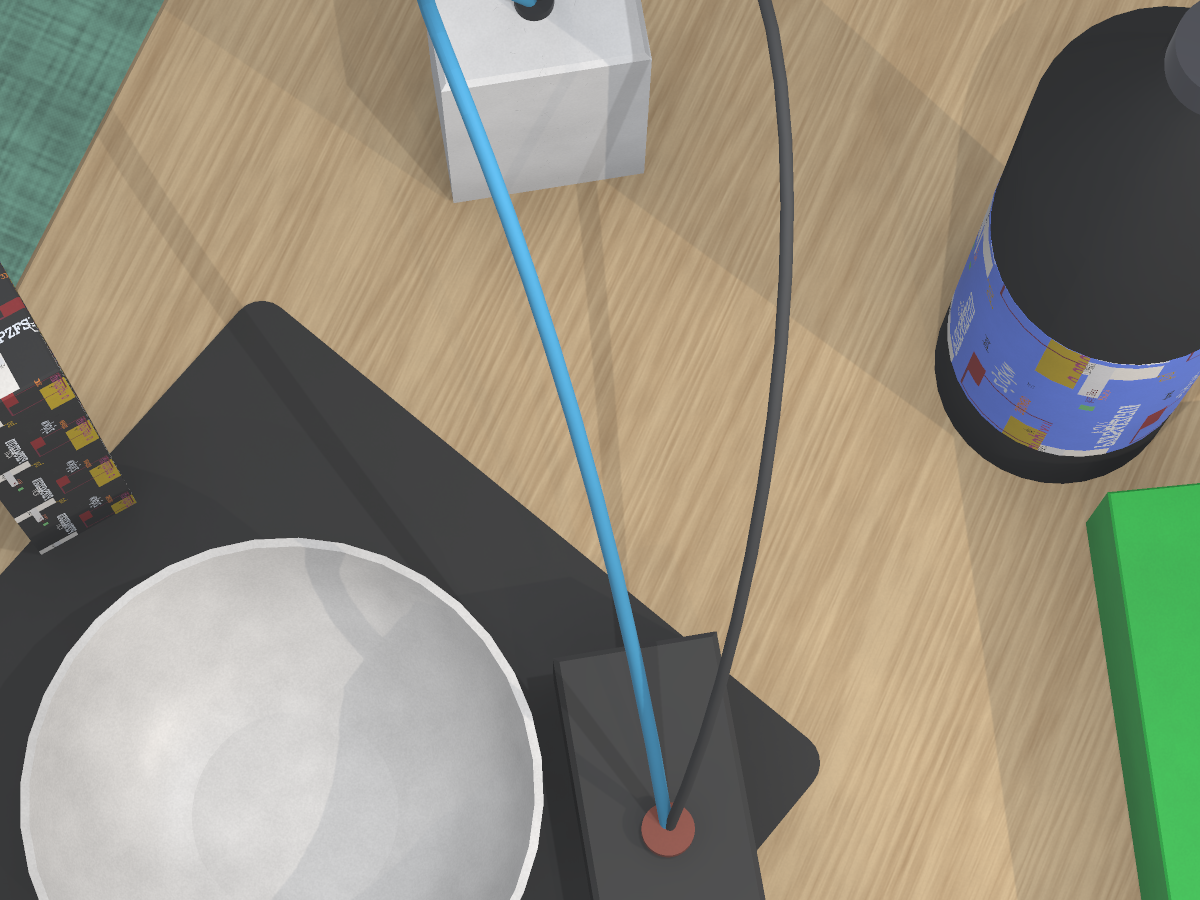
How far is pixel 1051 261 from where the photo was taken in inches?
36.21

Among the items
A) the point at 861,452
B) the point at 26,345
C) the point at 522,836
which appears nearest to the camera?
the point at 26,345

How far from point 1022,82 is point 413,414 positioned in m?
0.26

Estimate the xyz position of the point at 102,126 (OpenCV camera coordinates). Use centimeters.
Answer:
(-18.4, -12.0, 115.0)

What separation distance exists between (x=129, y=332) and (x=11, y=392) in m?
0.19

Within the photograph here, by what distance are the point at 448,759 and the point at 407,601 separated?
5.9cm

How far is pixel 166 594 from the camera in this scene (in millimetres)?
1058

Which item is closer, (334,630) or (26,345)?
(26,345)

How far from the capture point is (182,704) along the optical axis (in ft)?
3.56

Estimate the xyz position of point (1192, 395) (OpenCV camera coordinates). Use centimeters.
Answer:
(21.5, -2.0, 112.8)

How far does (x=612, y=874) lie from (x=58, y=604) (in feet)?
0.74

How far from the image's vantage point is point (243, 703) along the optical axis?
109.1 cm

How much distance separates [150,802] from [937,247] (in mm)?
348

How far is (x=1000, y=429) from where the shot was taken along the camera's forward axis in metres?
1.08

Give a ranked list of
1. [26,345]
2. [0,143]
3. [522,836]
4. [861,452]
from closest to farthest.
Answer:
1. [26,345]
2. [522,836]
3. [861,452]
4. [0,143]

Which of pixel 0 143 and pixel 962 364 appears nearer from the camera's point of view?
pixel 962 364

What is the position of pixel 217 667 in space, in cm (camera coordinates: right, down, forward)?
(-13.4, 7.6, 108.6)

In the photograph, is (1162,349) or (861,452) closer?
(1162,349)

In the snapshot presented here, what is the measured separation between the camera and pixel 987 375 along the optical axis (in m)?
1.05

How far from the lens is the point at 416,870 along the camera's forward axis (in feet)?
3.53

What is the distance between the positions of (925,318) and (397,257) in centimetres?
19.5

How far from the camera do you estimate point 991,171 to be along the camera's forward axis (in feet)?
3.77

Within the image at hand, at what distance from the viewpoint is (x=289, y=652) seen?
1.09m
